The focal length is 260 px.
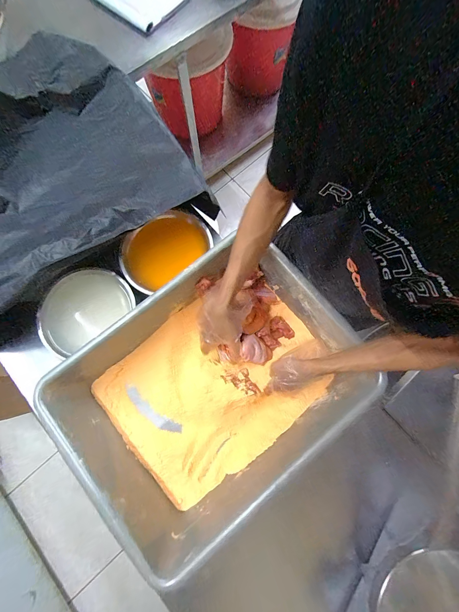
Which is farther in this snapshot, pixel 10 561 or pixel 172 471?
pixel 10 561

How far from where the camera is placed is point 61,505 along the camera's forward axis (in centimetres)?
136.4

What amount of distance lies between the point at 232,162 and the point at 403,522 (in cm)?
188.2

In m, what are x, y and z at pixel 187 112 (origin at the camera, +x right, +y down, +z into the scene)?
(-0.174, -0.801, 1.069)

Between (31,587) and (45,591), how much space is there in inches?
2.60

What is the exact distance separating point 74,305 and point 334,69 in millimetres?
737

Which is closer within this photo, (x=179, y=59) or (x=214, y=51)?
(x=179, y=59)

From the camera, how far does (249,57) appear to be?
4.528 feet

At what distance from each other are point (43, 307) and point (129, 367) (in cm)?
26.6

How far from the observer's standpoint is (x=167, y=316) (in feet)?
2.114

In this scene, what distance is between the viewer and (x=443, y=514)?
1.738 ft

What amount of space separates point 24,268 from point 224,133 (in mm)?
1496

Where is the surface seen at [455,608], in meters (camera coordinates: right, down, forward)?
(0.499, 0.667, 0.569)

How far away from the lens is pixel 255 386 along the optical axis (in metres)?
0.588

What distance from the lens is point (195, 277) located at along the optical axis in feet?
1.897

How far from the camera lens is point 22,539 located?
1.248 meters

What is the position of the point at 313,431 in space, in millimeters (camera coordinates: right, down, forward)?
(169, 253, 520)

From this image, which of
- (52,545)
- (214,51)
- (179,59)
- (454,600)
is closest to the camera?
(454,600)

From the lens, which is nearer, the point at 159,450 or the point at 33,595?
the point at 159,450

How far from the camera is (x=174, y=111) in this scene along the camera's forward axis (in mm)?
1019

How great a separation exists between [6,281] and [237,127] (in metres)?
1.600

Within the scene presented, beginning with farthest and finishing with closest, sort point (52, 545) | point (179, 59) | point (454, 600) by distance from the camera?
point (52, 545), point (179, 59), point (454, 600)

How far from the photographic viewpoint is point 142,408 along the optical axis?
0.640 m
